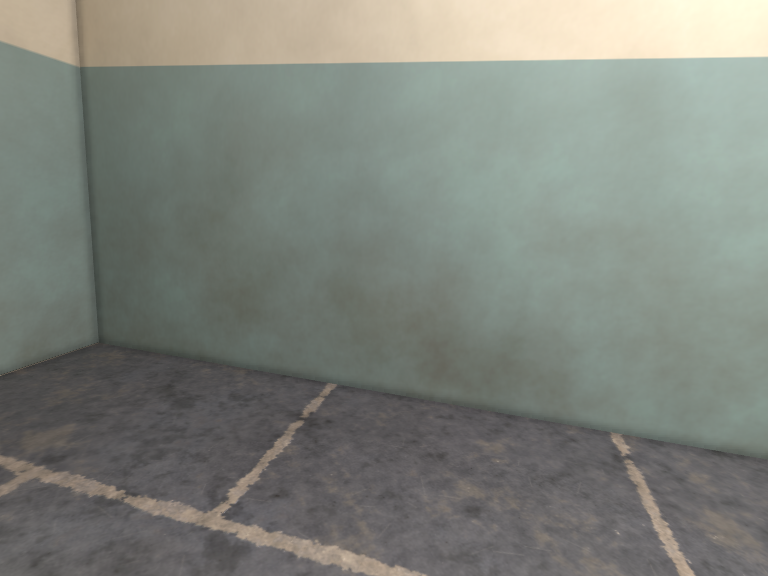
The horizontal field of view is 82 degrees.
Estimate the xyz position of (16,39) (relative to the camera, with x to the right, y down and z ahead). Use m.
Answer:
(-1.161, -0.785, 1.388)

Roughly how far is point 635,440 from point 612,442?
3.17 inches

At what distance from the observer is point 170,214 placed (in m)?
1.608

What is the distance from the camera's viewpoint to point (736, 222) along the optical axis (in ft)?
3.799

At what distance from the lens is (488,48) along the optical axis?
1239mm

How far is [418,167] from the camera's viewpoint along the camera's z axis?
134.7 centimetres

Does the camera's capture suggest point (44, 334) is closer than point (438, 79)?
No

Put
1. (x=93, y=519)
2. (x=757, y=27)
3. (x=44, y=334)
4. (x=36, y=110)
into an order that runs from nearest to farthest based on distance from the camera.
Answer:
1. (x=93, y=519)
2. (x=757, y=27)
3. (x=36, y=110)
4. (x=44, y=334)

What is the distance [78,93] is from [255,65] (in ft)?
2.366

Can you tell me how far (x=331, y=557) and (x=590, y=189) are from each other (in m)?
1.112

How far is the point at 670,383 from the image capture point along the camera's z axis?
1268 mm

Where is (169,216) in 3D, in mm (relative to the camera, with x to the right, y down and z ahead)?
(-786, -262, 1610)

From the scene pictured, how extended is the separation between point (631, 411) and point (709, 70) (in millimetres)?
945

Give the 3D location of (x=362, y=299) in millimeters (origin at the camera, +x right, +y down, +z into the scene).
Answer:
(-72, 38, 1470)

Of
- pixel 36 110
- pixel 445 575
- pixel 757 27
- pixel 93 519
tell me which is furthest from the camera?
pixel 36 110

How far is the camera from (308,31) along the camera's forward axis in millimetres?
1361

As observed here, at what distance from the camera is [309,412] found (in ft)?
4.391

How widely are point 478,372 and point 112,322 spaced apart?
1.447 m

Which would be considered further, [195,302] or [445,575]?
[195,302]

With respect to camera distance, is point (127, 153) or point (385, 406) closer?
point (385, 406)

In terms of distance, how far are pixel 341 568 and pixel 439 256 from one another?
2.887 feet

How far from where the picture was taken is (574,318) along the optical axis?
1.306 m

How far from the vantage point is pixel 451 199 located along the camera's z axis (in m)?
1.338
